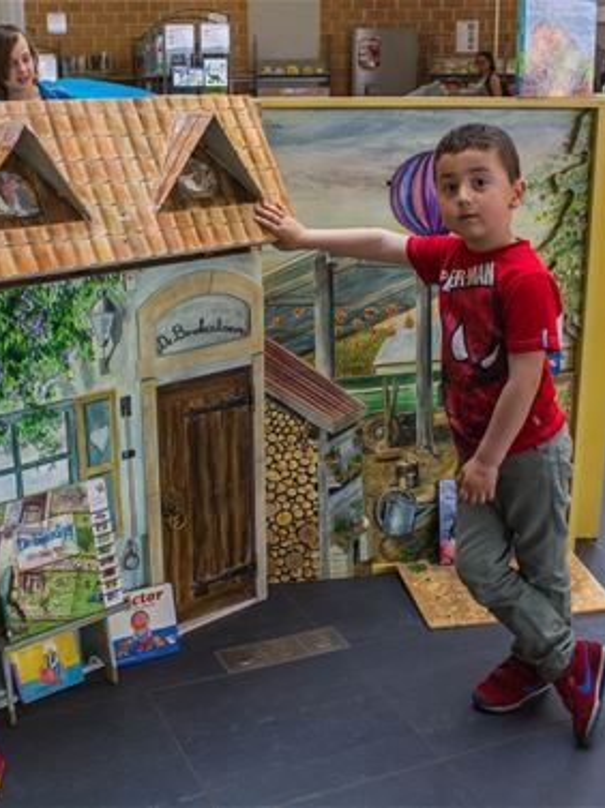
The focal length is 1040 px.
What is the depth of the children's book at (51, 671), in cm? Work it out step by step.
Edges: (13, 679), (81, 654)
Actual size ≈ 24.6 cm
Size in the image = √((81 - 13)² + (679 - 654)²) = 72 px
Depth = focal length · actual size / size in the image = 1040 · 24.6 / 72 = 355.3 cm
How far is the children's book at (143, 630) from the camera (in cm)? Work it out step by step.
Edges: (108, 632), (176, 617)
Actual size ≈ 25.2 cm
Size in the image = √((176 - 108)² + (632 - 617)²) = 70 px
Depth = focal length · actual size / size in the image = 1040 · 25.2 / 70 = 374.4 cm
